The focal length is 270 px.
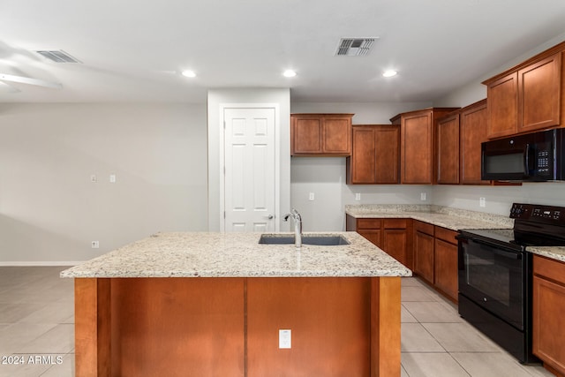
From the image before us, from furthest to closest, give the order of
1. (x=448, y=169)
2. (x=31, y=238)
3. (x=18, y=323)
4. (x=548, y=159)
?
1. (x=31, y=238)
2. (x=448, y=169)
3. (x=18, y=323)
4. (x=548, y=159)

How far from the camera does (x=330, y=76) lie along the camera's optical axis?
3.30 metres

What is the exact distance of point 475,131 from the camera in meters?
3.08

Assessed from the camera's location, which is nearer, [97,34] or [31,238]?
[97,34]

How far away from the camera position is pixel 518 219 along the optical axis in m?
2.72

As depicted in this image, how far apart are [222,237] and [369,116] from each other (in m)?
3.28

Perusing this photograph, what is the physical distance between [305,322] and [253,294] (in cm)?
37

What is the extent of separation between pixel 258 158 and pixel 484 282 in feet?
9.11

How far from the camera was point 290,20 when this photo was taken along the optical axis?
2.20m

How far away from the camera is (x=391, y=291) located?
1.53m

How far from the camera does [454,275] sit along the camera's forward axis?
117 inches

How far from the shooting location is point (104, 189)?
454cm

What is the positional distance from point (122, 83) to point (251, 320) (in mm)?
3432

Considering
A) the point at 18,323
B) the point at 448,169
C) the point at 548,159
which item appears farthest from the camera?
the point at 448,169

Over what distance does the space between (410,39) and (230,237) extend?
7.78ft

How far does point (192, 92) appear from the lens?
12.8 ft

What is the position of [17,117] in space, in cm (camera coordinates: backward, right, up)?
(-445, -430, 114)

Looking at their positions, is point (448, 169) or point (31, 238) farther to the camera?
point (31, 238)

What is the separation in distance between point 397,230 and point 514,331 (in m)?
1.83

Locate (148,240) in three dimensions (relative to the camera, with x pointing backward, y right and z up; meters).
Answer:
(-2.18, -1.06, -0.41)

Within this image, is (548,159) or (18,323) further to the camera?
(18,323)

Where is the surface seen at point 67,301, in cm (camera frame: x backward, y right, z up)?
(-319, -249, -131)

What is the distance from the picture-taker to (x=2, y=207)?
4.48m
